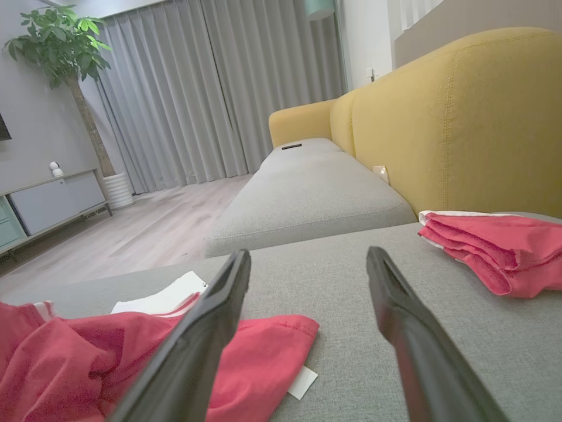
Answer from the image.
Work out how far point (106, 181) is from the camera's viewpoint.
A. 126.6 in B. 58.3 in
A
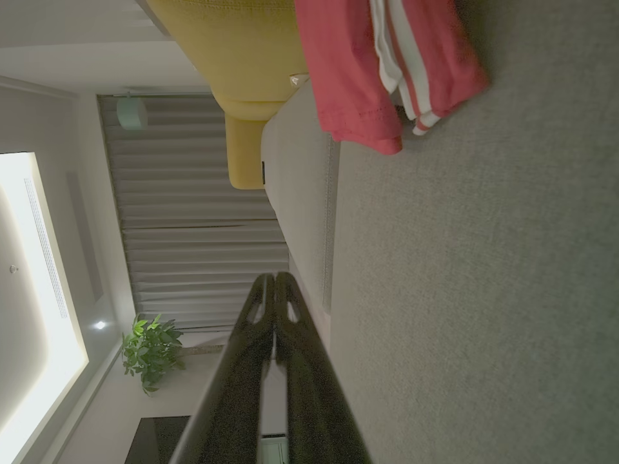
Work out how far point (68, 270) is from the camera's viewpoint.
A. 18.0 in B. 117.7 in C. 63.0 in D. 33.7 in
B
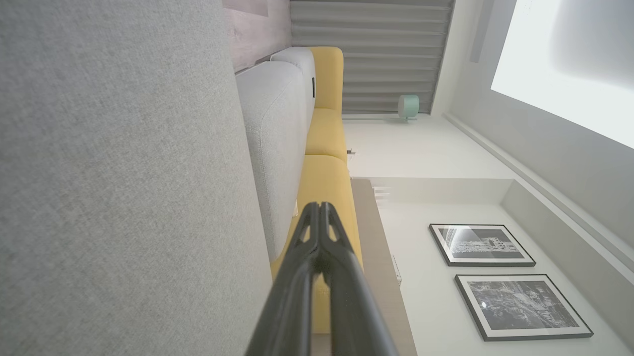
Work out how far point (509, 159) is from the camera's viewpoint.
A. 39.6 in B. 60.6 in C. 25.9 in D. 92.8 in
D
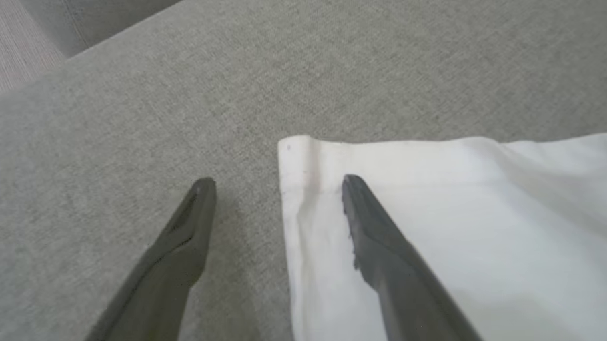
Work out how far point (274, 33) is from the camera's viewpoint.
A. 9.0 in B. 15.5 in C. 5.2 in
C
